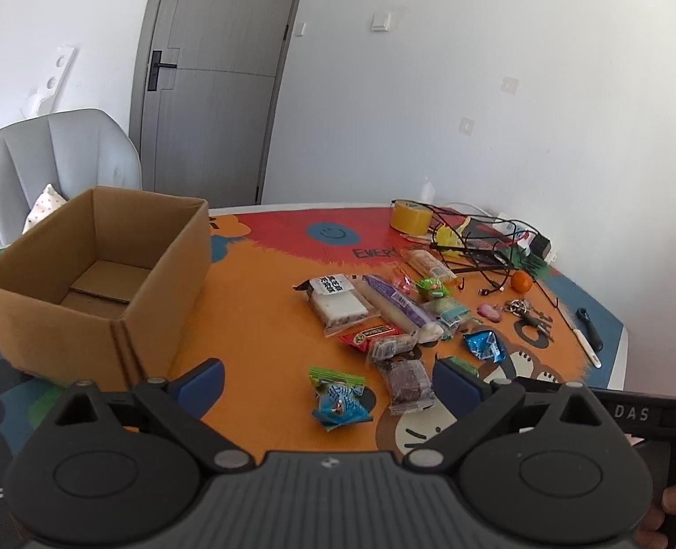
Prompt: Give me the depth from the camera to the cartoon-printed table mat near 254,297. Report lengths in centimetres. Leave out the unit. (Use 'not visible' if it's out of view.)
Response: 37.2

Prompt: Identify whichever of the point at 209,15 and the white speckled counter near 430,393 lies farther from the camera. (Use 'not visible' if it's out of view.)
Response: not visible

